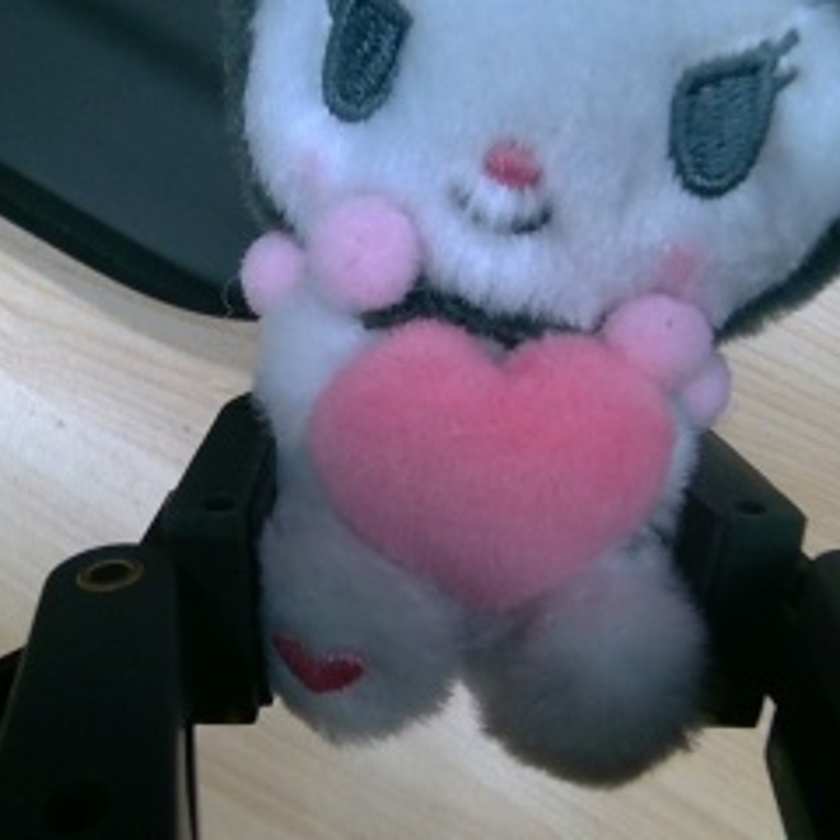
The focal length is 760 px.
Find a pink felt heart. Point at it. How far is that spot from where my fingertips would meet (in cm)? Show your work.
Where the fingertips would meet: at (446, 478), depth ≈ 11.2 cm
Pink felt heart: at (495, 460), depth ≈ 7.4 cm
Ahead = object depth − fingertip depth = 7.4 − 11.2 = -3.8 cm
Right of the fingertips ≈ 0.2 cm
Down from the fingertips ≈ -0.5 cm
Total distance = √(ahead² + right² + down²) = √((-3.8)² + 0.2² + (-0.5)²) = 3.8 cm
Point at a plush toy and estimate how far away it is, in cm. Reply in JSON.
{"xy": [565, 180], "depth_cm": 7.1}
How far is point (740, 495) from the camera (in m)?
0.081
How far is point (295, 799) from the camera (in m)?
0.256
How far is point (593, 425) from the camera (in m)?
0.074
